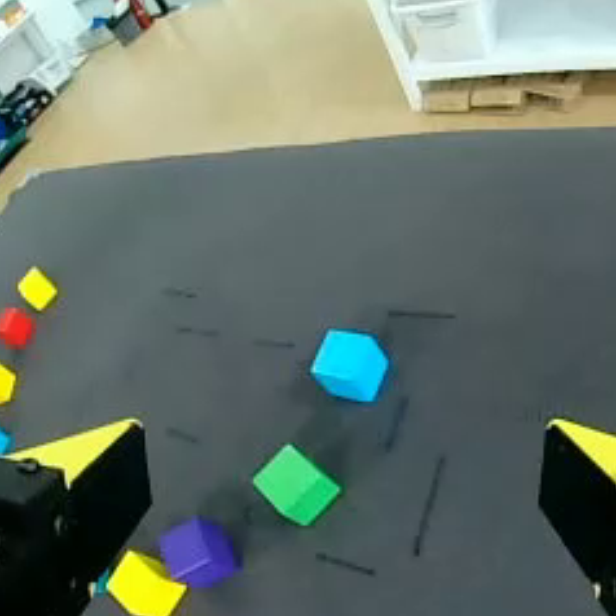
If this image were a map with north pointing down, which of the light-blue cube seen at column 350, row 366 or the green cube seen at column 291, row 482 would lie further north?
Answer: The green cube
If you pan a magnifier downward starting at the photo's top edge, which of the light-blue cube seen at column 350, row 366 or the yellow cube seen at column 143, row 586 does it pass over first?
Answer: The light-blue cube
If the gripper were directly over the green cube seen at column 291, row 482 but should be over the red cube seen at column 16, row 327, which way should it shift to correct the error, right or left?
Answer: Left
If the image were rotated 180 degrees, which side of the yellow cube seen at column 143, row 586 would the red cube seen at column 16, row 327 be on, right or left?
Answer: Right
If the camera focused exactly on the purple cube seen at column 200, row 555, would the red cube seen at column 16, row 327 be blurred because it lies in front of the focus or behind the focus?
Answer: Behind the focus
Suppose the light-blue cube seen at column 350, row 366 leans over sideways onto the purple cube seen at column 200, row 555. Which side of the light-blue cube seen at column 350, row 366 should be propped, left or right, camera's view?
Answer: Left
